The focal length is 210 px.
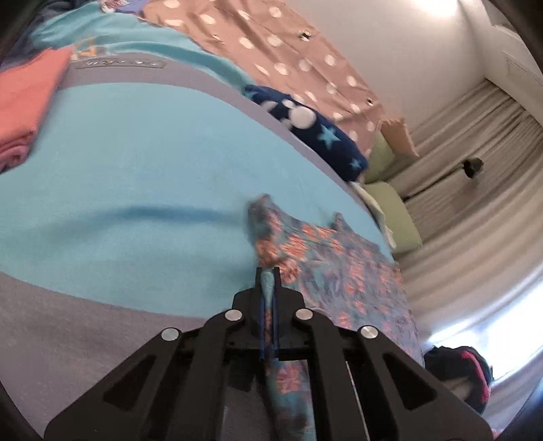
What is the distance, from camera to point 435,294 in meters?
1.01

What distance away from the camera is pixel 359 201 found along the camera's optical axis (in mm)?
516

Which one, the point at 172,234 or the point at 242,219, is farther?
the point at 242,219

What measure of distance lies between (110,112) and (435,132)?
2.02 m

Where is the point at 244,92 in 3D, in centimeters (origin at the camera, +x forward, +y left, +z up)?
(43.7, 6.0, 31.5)

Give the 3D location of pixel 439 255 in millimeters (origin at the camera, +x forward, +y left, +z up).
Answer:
(1062, -1160, -233)

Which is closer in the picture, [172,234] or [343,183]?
[172,234]

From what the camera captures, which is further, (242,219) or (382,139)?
(382,139)

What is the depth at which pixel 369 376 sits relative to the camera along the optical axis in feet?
0.16

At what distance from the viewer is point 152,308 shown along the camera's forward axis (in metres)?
0.08

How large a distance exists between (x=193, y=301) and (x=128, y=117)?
0.16 meters

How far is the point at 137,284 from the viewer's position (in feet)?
0.26

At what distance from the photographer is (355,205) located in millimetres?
435

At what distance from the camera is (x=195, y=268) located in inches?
4.08

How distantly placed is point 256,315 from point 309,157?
0.33 metres

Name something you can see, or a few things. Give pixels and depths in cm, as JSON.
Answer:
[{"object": "floral garment", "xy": [343, 271], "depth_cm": 20.1}]

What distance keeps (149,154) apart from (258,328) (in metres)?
0.13

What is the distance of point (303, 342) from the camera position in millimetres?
67
